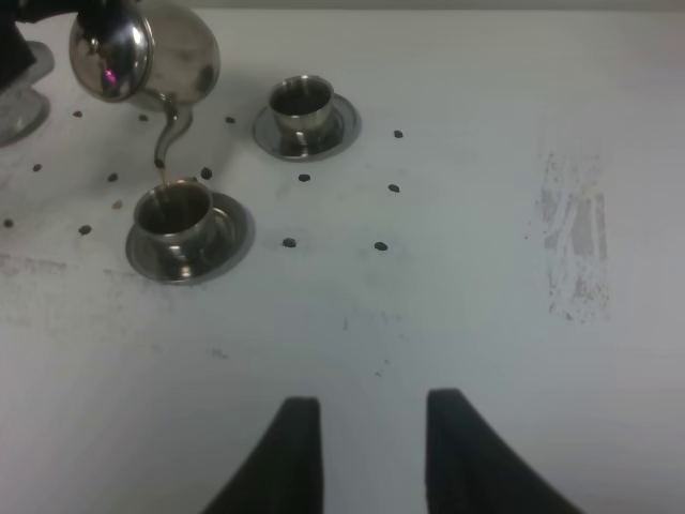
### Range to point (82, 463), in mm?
about 388 millimeters

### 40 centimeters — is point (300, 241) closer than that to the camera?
no

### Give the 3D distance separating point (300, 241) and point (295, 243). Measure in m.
about 0.004 meters

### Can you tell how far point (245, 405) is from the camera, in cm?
about 40.5 centimeters

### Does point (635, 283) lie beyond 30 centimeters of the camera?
yes

